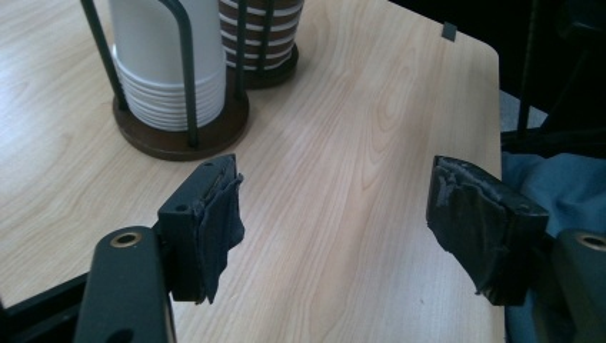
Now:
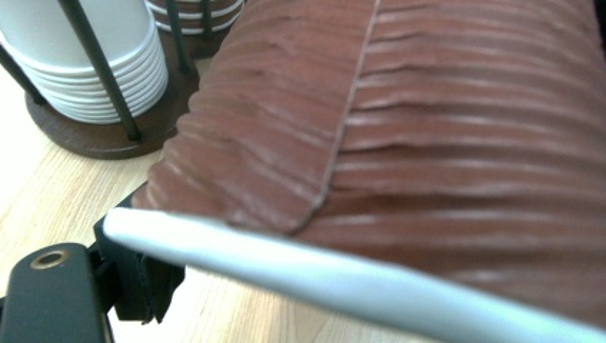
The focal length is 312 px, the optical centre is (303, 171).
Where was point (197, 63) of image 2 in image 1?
[248, 93]
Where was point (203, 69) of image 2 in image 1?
[252, 98]
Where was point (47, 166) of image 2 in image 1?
[119, 159]
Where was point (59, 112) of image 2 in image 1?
[136, 117]
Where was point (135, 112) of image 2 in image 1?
[198, 124]
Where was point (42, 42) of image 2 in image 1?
[148, 62]
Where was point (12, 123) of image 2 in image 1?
[97, 123]
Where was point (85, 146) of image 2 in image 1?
[152, 146]
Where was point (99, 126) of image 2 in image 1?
[166, 132]
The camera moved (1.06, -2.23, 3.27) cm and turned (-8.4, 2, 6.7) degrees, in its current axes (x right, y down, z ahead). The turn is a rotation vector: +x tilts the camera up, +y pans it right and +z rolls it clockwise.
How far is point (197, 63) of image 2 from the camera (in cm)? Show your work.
Match in image 1: (248, 93)
Lens distortion: small
Without the rotation = (248, 93) rotated by (8.4, -2, -6.7) degrees = (222, 50)
Disparity in x = 222 - 197 = 25 px
Pixels from centre = 222 - 303 = -81 px
Depth = (focal length * move right - pixels from centre * move ahead) / disparity = (312 * 1.06 - (-81) * 3.27) / 25 = (330.72 - (-264.87)) / 25 = 595.59 / 25 = 23.8 cm
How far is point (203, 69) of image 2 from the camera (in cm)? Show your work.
Match in image 1: (252, 98)
Lens distortion: small
Without the rotation = (252, 98) rotated by (8.4, -2, -6.7) degrees = (227, 55)
Disparity in x = 227 - 203 = 24 px
Pixels from centre = 227 - 303 = -76 px
Depth = (focal length * move right - pixels from centre * move ahead) / disparity = (312 * 1.06 - (-76) * 3.27) / 24 = (330.72 - (-248.52)) / 24 = 579.24 / 24 = 24.1 cm
